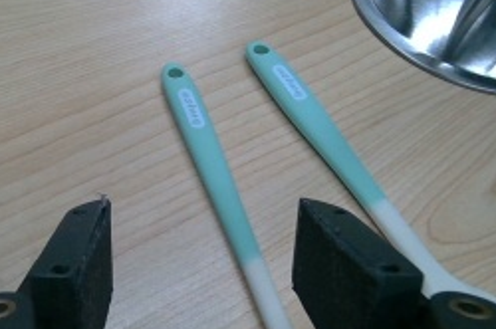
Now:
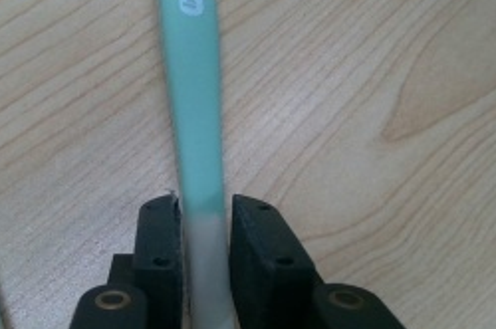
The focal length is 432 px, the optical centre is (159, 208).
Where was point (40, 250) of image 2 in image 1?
[278, 223]
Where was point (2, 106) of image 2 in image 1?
[249, 138]
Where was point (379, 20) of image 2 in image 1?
[483, 125]
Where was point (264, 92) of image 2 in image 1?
[413, 155]
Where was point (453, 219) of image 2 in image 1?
out of view
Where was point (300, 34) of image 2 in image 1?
[433, 126]
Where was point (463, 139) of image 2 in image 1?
out of view
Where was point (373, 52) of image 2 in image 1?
[481, 143]
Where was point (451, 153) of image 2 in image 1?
out of view
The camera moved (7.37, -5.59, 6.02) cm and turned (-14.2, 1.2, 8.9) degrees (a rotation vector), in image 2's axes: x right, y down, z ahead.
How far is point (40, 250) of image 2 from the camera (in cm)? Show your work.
Match in image 1: (278, 223)
Lens distortion: small
With the camera's turn undone = (278, 223) rotated by (14.2, -1.2, -8.9) degrees = (264, 97)
Parallax in x = 264 - 40 = 224 px
Pixels from centre = 264 - 159 = 105 px
Depth = (focal length * move right - pixels from centre * move ahead) / parallax = (432 * 7.37 - 105 * 6.02) / 224 = (3183.84 - 632.1) / 224 = 2551.74 / 224 = 11.4 cm
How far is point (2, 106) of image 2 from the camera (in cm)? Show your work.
Match in image 1: (249, 138)
Lens distortion: small
With the camera's turn undone = (249, 138) rotated by (14.2, -1.2, -8.9) degrees = (225, 8)
Parallax in x = 225 - 2 = 223 px
Pixels from centre = 225 - 159 = 66 px
Depth = (focal length * move right - pixels from centre * move ahead) / parallax = (432 * 7.37 - 66 * 6.02) / 223 = (3183.84 - 397.32) / 223 = 2786.52 / 223 = 12.5 cm
